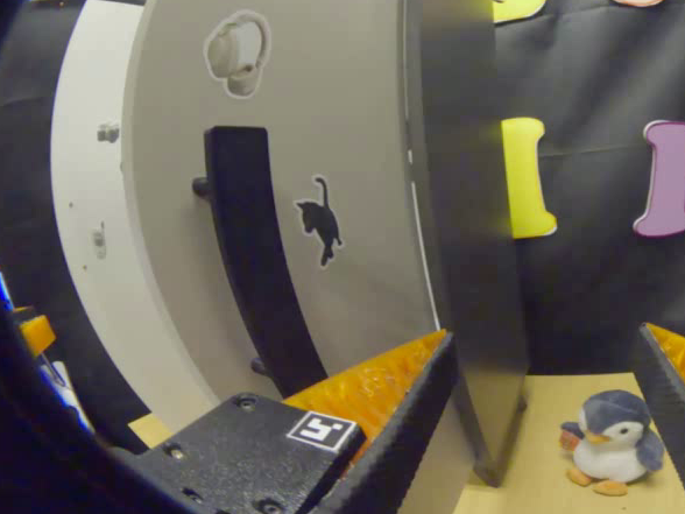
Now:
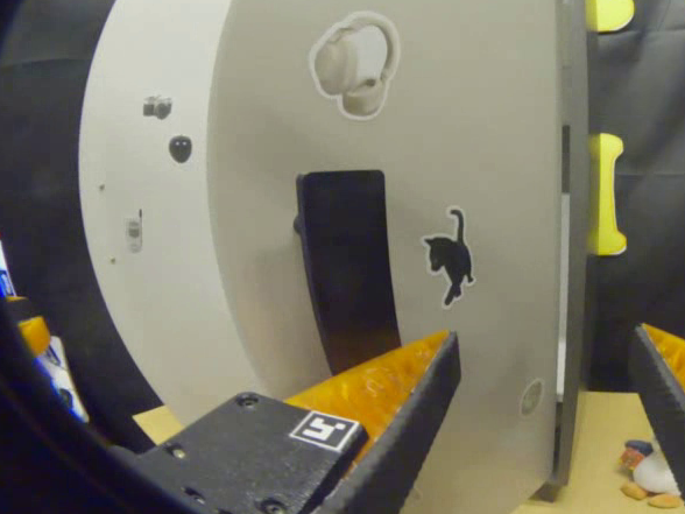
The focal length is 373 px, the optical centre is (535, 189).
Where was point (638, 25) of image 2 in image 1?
[552, 8]
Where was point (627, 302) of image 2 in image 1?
[565, 284]
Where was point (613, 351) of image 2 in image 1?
[554, 335]
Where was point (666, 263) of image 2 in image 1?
[600, 241]
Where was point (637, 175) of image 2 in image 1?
[561, 155]
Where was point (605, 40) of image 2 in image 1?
[516, 26]
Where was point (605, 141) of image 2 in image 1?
[520, 124]
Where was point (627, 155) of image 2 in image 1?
[549, 136]
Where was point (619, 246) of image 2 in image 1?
[548, 227]
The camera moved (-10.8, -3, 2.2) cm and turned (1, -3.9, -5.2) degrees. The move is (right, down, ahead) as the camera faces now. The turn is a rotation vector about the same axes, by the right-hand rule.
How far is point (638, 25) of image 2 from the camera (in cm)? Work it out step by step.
Same point in image 1: (552, 8)
Lens distortion: too large to triangulate
Depth ≈ 78.7 cm
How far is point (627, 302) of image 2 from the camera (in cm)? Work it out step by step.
Same point in image 1: (565, 284)
Lens distortion: too large to triangulate
Depth ≈ 84.6 cm
